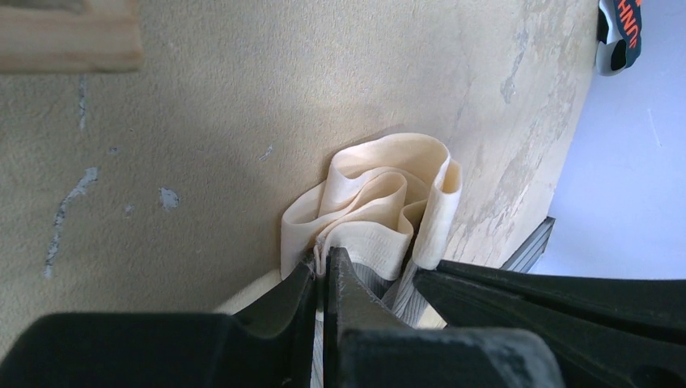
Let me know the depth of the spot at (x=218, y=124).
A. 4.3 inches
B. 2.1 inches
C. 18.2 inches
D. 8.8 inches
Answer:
A. 4.3 inches
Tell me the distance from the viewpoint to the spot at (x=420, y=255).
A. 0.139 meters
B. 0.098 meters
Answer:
A. 0.139 meters
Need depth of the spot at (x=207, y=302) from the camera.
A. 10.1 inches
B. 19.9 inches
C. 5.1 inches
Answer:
C. 5.1 inches
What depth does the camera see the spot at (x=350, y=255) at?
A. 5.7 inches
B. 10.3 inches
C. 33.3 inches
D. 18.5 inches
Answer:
A. 5.7 inches
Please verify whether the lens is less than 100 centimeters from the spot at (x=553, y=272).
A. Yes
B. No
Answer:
A. Yes
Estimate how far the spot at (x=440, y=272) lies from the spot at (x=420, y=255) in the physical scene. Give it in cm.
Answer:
1.1 centimeters
